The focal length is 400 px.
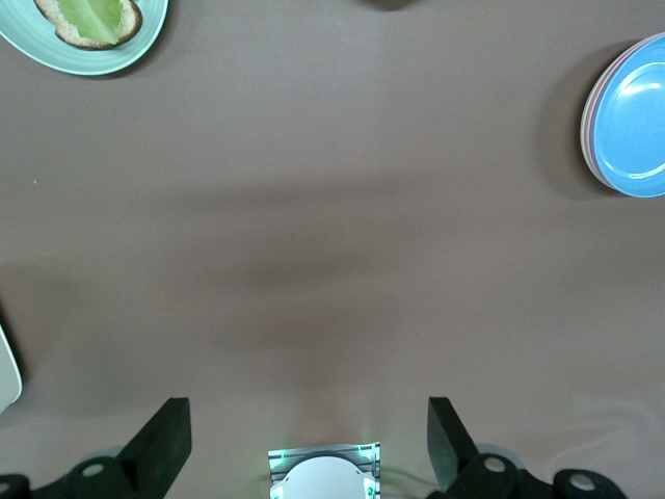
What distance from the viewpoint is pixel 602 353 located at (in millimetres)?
674

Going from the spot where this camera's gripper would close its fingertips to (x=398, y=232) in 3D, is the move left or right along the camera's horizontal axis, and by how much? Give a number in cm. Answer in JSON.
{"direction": "right", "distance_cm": 9.8}

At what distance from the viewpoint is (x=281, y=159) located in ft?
1.692

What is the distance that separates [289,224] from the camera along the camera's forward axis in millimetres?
547

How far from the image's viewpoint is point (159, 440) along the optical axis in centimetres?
12.4

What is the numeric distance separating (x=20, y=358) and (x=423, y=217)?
0.617 m

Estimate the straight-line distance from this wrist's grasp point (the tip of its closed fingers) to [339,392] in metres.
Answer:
0.516

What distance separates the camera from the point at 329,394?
2.145ft

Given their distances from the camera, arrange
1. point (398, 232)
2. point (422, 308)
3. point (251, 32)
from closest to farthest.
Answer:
point (251, 32)
point (398, 232)
point (422, 308)

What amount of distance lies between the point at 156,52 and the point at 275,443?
60.6 cm

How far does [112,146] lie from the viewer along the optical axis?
49.2 centimetres

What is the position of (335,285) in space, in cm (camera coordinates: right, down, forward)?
(-0.1, 4.5, 58.5)

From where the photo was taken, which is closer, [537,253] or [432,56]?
[432,56]

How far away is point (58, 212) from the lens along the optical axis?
0.514 m

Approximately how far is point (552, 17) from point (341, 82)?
0.880 feet

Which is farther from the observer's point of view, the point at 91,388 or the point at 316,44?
the point at 91,388

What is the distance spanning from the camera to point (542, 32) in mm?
491

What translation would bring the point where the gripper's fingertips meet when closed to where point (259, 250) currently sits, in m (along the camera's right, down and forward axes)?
(-0.095, -0.068, 0.392)

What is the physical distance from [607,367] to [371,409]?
41.2cm

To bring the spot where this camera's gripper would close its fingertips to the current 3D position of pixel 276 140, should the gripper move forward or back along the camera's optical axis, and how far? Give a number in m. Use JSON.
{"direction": "forward", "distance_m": 0.343}

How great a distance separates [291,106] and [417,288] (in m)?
0.310

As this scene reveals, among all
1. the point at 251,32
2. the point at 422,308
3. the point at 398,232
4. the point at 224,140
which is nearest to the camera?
the point at 251,32

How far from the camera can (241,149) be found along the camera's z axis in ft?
1.665

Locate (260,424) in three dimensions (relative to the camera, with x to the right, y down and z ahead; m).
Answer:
(-0.125, 0.282, 0.663)

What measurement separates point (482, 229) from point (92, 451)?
711mm

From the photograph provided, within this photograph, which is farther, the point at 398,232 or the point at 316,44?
the point at 398,232

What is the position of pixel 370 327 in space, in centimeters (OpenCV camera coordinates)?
(5.3, 11.3, 61.6)
